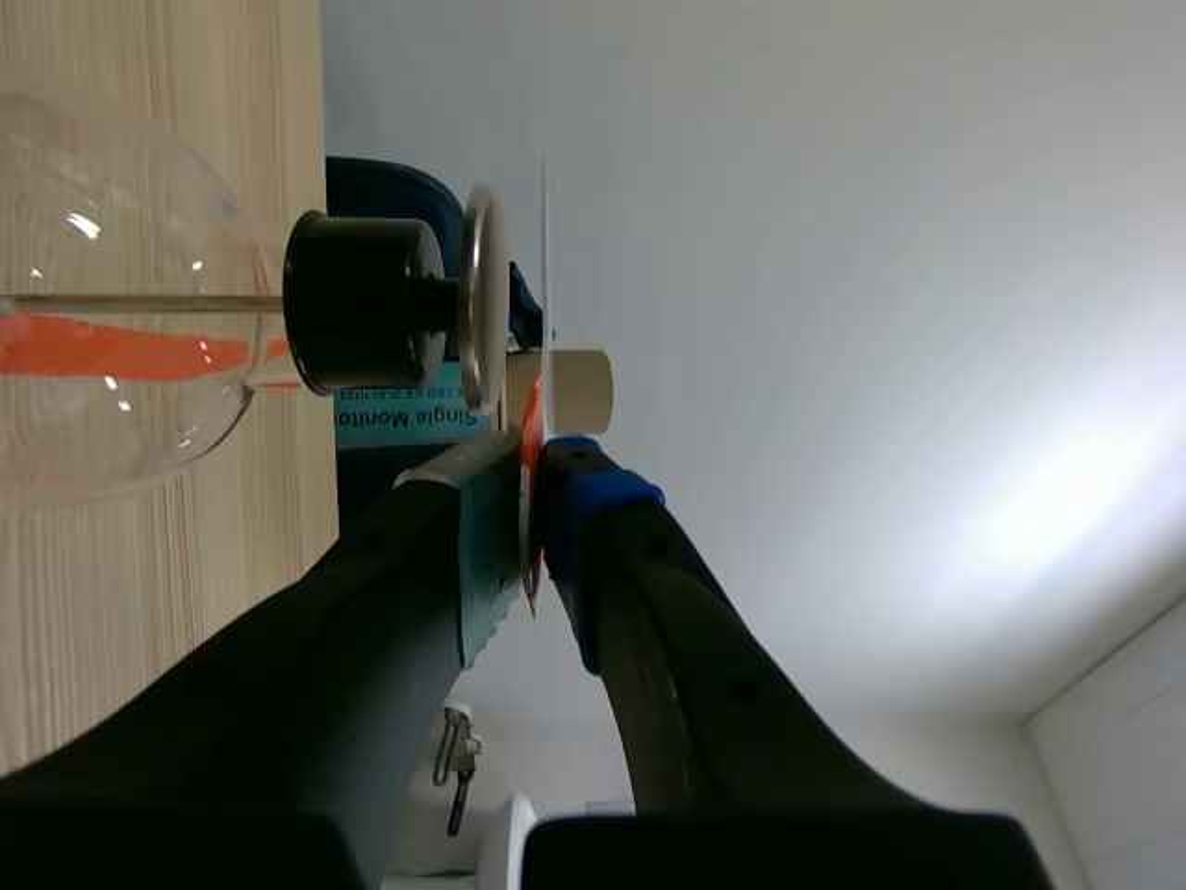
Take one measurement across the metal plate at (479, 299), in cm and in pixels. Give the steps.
True size ≈ 4.6 cm
Edges: (483, 186), (483, 414)
Size in pixels = 414 − 186 = 228 px
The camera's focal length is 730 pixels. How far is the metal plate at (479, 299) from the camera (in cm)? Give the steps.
Distance from the camera = focal length × true size / size in pixels = 730 × 4.6 / 228 = 14.7 cm
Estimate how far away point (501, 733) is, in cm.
250.0
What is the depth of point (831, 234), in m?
0.985
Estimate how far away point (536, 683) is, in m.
2.171
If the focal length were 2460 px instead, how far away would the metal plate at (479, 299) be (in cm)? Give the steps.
Distance from the camera = focal length × true size / size in pixels = 2460 × 4.6 / 228 = 49.6 cm
